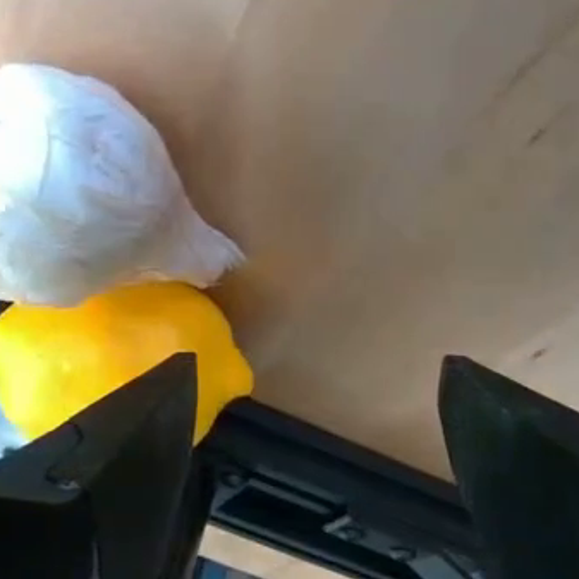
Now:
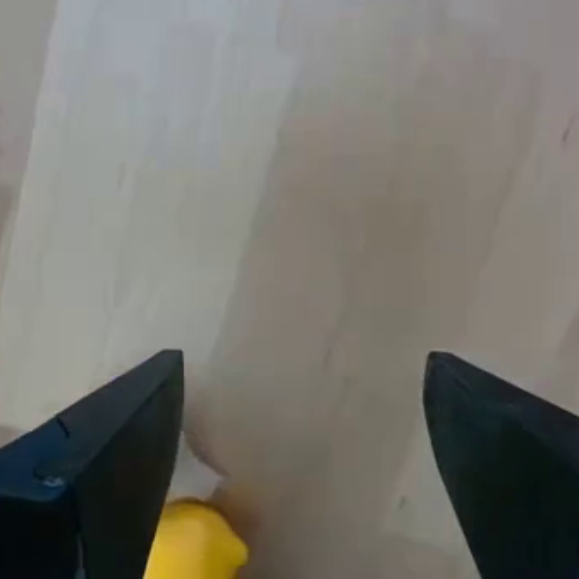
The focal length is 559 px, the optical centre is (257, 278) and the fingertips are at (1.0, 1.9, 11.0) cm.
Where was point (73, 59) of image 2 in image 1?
out of view
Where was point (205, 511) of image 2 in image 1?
[198, 306]
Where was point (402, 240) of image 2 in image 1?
out of view
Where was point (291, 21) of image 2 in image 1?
out of view
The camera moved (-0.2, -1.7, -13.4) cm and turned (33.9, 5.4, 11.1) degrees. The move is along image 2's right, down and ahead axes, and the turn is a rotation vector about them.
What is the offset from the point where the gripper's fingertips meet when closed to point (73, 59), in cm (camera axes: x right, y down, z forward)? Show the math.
Same point in image 1: out of view, so can't triangulate
Depth by eye ≈ 21.3 cm
Right of the camera = (x - centre x) * depth / focal length = (73 - 257) * 21.3 / 559 = -7.0 cm
Down from the camera = (y - centre y) * depth / focal length = (59 - 278) * 21.3 / 559 = -8.3 cm
Offset = (right, down, depth) - fingertips = (-7.0, -8.3, 21.3) - (1.0, 1.9, 11.0) = (-8.0, -10.2, 10.3) cm
If I closed now, would that point be between the fingertips? no
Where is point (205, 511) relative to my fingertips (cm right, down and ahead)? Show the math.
Same point in image 1: (198, 306)
Lens distortion: small
Corrected for the turn = (198, 306) rotated by (-33.9, -5.4, -11.1) degrees = (168, 719)
Parallax in y = 719 - 511 = 208 px
Pixels from centre = 719 - 278 = 441 px
Depth = (focal length * move down - pixels from centre * move ahead) / parallax = (559 * (-1.7) - 441 * (-13.4)) / 208 = (-950.3 - (-5909.4)) / 208 = 4959.1 / 208 = 23.8 cm
Right of the camera = (x - centre x) * depth / focal length = (205 - 257) * 23.8 / 559 = -2.2 cm
Down from the camera = (y - centre y) * depth / focal length = (511 - 278) * 23.8 / 559 = 9.9 cm
Offset = (right, down, depth) - fingertips = (-2.2, 9.9, 23.8) - (1.0, 1.9, 11.0) = (-3.2, 8.0, 12.8) cm
If I closed now, would that point be between the fingertips? no
